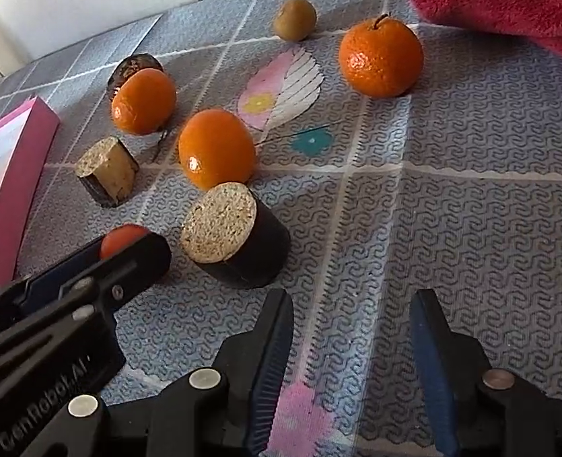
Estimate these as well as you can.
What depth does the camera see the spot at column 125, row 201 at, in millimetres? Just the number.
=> 215
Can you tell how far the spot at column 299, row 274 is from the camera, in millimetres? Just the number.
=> 157
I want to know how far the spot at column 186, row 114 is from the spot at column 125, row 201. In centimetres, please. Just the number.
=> 6.3
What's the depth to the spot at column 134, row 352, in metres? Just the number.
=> 0.166
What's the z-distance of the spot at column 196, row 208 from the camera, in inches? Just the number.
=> 6.3
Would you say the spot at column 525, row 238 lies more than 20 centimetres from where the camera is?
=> No.
